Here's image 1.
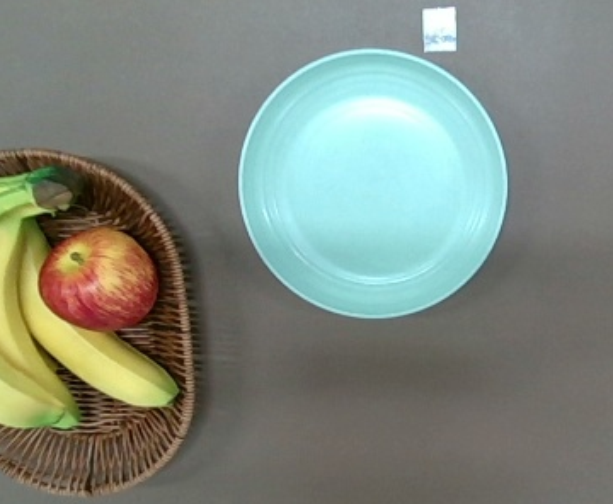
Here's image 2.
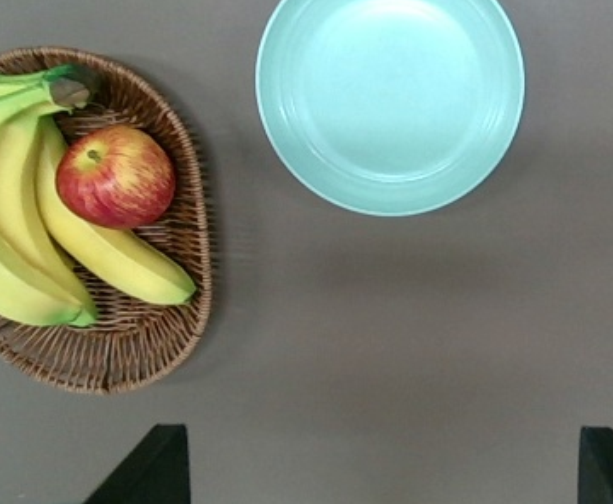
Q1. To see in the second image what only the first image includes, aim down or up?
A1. Up.

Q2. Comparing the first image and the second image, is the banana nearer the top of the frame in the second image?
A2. Yes.

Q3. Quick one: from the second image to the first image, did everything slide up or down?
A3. Down.

